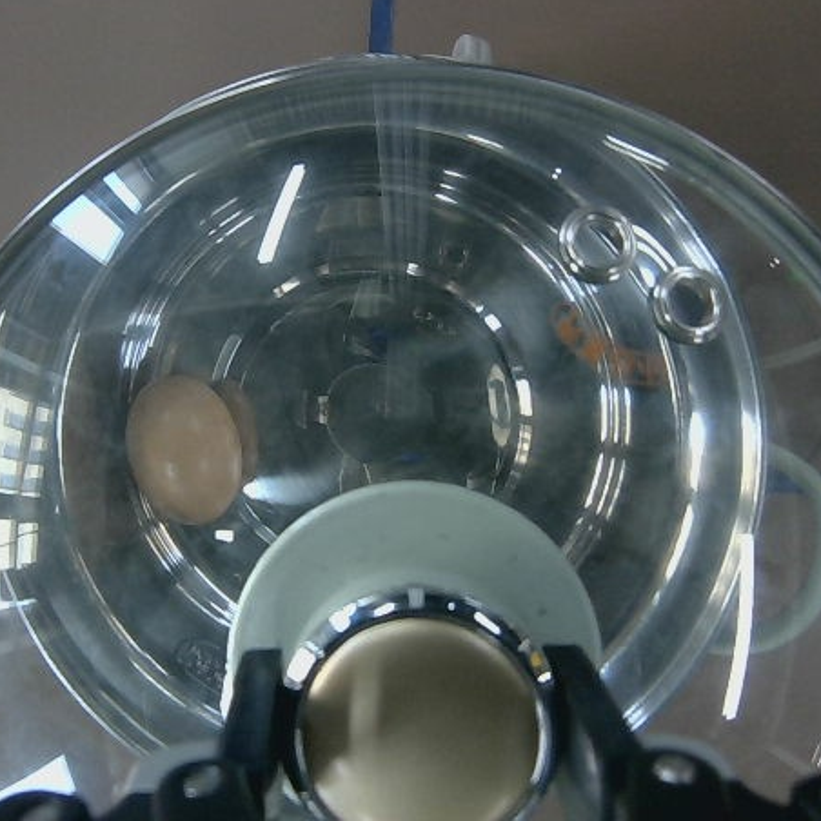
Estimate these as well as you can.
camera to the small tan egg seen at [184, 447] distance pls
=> roughly 0.300 metres
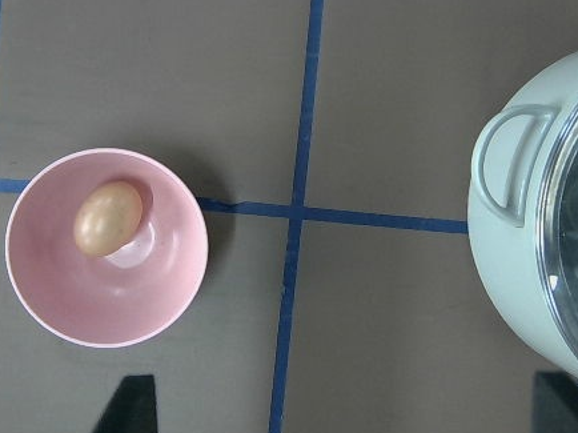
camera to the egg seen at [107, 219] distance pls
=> roughly 0.436 metres
